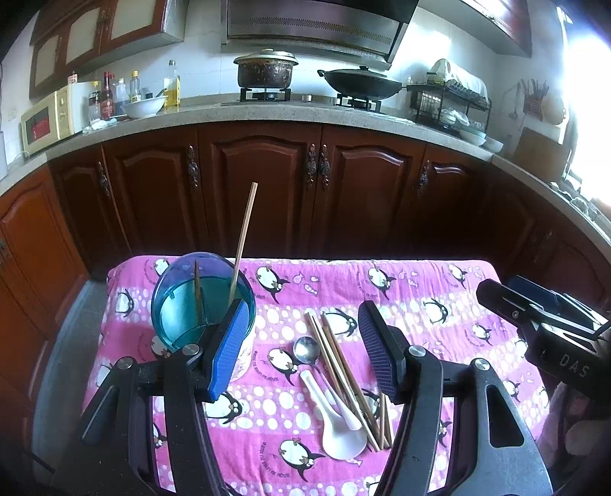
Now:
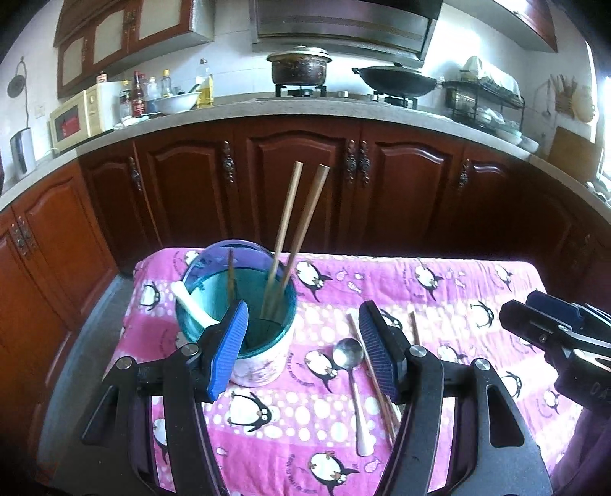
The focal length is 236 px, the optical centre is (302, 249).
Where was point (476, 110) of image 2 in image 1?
[441, 111]
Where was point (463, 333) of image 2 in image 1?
[417, 329]
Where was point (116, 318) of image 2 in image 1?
[90, 325]
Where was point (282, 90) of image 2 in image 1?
[247, 92]
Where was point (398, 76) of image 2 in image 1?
[363, 80]
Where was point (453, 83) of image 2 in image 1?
[419, 86]
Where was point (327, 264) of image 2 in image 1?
[284, 269]
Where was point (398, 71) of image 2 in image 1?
[362, 75]
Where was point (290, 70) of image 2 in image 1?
[255, 74]
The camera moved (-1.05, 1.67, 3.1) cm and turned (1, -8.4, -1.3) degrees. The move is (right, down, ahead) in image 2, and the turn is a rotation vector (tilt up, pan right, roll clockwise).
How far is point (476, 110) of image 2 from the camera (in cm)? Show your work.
In image 1: (441, 111)
Lens distortion: too large to triangulate
Estimated depth ≈ 78.3 cm
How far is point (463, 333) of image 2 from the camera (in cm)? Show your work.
In image 1: (417, 329)
Lens distortion: too large to triangulate
Estimated depth ≈ 29.5 cm
